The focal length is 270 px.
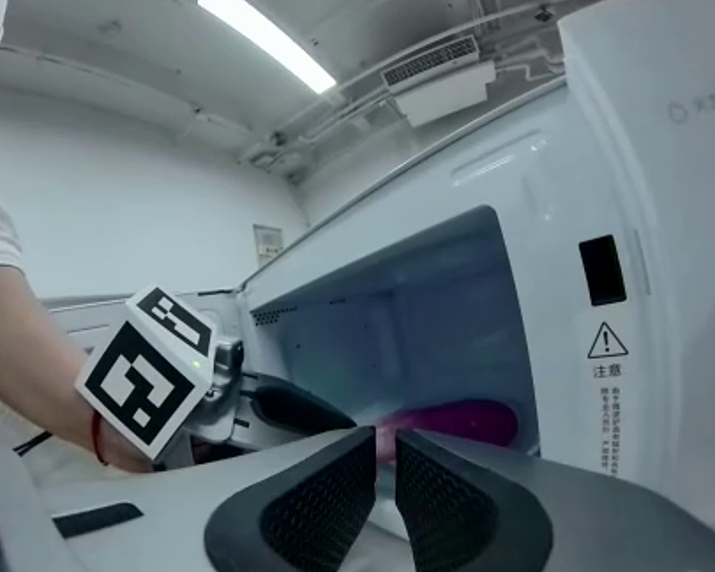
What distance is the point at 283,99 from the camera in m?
2.602

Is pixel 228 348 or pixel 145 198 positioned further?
pixel 145 198

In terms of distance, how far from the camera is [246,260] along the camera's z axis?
2.954 m

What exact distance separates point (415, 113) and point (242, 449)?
3.186 meters

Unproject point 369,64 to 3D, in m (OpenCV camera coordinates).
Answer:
(0.090, -2.394, 2.412)

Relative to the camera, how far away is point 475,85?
2.193 meters

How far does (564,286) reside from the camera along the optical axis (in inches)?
3.11

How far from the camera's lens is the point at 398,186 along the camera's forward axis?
0.128 metres

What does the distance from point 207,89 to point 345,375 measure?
316.8 cm

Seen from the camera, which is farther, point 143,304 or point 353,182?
point 353,182

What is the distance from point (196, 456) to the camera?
13.3cm

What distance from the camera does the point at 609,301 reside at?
6.7 centimetres

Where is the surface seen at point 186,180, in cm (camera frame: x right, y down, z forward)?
(-178.4, -108.5, 245.2)

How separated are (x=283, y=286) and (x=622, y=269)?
227mm

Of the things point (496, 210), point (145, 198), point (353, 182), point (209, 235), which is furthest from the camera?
point (353, 182)

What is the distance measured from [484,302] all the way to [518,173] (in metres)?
0.310

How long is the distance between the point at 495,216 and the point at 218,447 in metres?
0.206

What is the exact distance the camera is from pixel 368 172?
10.684 feet

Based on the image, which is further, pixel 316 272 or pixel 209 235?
pixel 209 235

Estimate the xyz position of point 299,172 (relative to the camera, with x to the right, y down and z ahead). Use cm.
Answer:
(-88.0, -169.0, 379.2)

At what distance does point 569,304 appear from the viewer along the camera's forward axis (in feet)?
0.256

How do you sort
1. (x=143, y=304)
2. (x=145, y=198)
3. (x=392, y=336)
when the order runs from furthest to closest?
1. (x=145, y=198)
2. (x=392, y=336)
3. (x=143, y=304)

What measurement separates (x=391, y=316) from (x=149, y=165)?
2920 millimetres
